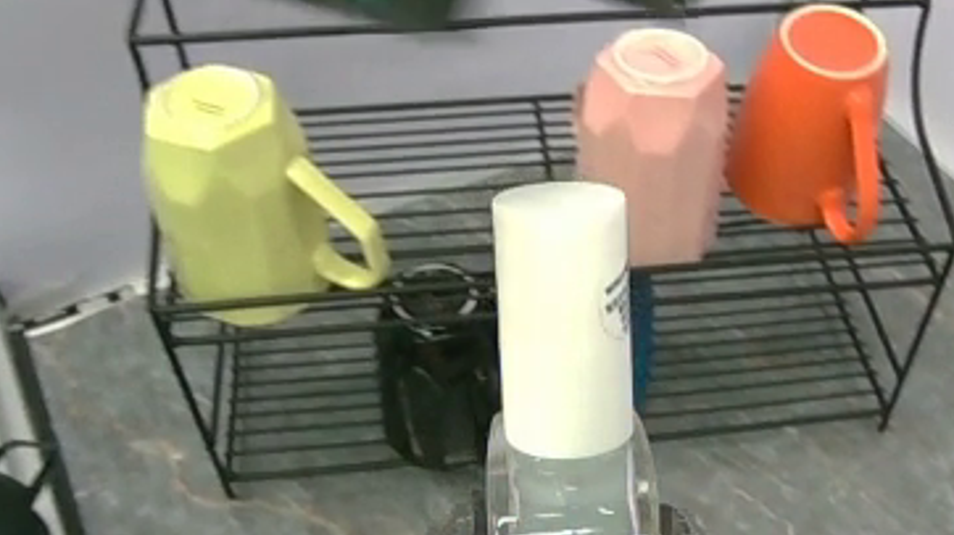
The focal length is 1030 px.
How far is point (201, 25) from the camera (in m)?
0.690
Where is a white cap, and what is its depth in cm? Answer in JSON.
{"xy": [560, 230], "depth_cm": 11.3}
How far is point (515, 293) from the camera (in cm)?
11.7
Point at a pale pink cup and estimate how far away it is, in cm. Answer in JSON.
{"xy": [652, 96], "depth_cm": 49.8}
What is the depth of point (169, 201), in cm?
47.9
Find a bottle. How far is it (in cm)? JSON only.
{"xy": [570, 478], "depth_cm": 12.3}
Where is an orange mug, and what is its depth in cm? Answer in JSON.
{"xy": [805, 138], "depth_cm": 55.4}
